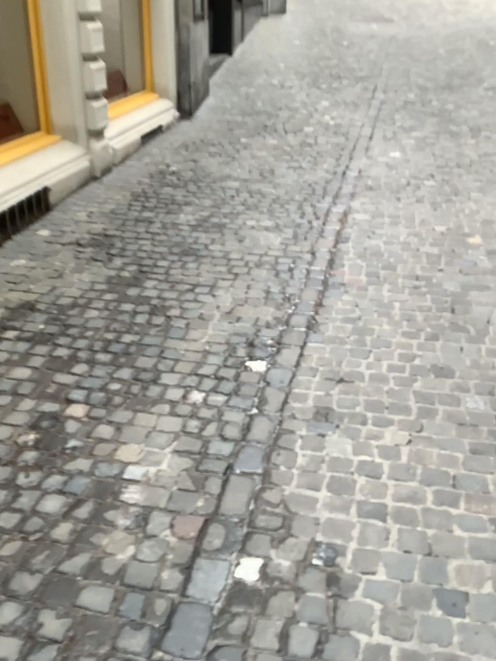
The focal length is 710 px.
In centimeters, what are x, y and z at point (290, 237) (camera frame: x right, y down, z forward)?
(26, -58, 440)

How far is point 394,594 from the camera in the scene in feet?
6.60

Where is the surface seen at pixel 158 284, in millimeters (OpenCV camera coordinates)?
(-485, -251, 3842)

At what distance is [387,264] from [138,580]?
2540mm

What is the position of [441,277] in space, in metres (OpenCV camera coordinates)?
(1.07, -0.29, 3.90)

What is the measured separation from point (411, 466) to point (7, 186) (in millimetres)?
3298

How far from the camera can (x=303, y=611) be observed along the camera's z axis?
1965 millimetres

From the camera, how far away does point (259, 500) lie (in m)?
2.37

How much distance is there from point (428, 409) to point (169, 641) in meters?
1.39

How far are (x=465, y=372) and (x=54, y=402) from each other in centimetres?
172

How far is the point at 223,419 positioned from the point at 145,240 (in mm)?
1937

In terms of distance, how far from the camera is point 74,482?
243 cm

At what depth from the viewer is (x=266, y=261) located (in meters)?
4.14

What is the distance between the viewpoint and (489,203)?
4838 mm

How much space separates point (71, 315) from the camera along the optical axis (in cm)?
355

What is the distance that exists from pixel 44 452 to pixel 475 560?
149 centimetres

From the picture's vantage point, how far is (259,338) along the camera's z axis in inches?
132

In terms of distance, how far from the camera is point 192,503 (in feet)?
7.72
